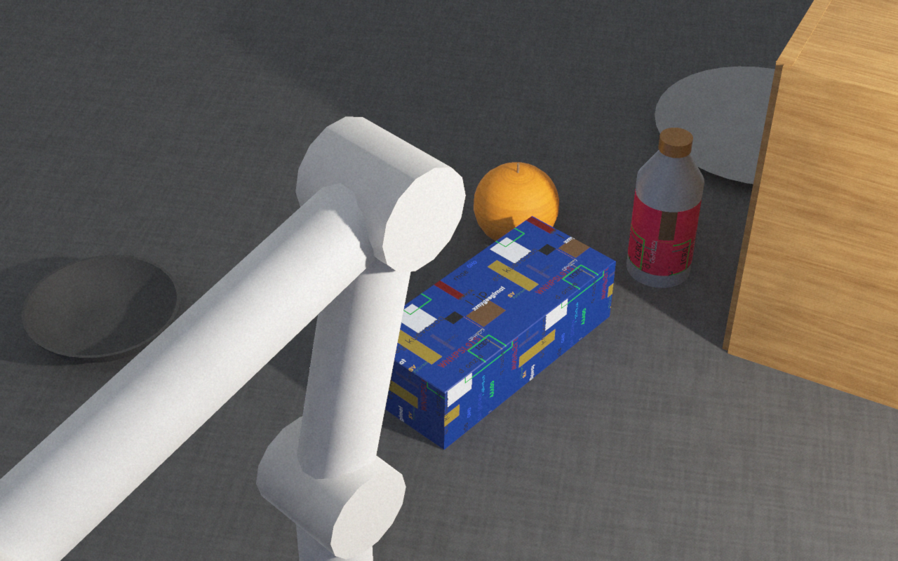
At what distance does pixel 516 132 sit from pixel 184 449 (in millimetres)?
559

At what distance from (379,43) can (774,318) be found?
666 mm

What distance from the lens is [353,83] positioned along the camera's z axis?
63.32 inches

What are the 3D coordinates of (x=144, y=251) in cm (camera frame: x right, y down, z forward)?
(-30.0, -2.9, 137.4)

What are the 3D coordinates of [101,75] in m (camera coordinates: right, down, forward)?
(-0.403, -0.238, 1.617)

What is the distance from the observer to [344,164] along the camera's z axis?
0.776 meters

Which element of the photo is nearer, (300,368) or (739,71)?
(300,368)

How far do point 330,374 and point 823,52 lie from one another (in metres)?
0.500

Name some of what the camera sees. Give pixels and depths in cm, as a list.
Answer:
- bottle (666, 213): 128.1 cm

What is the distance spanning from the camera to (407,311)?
3.959 ft

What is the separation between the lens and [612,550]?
109.8 centimetres

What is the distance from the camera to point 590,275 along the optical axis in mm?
1246

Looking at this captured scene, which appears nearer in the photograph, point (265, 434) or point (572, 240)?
point (265, 434)

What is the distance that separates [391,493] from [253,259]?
0.219 m

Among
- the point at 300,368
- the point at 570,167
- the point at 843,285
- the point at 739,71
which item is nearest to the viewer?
the point at 843,285

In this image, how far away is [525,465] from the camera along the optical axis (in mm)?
1165

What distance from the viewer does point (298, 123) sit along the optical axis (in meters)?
1.546

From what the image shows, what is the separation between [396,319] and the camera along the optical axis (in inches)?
32.58
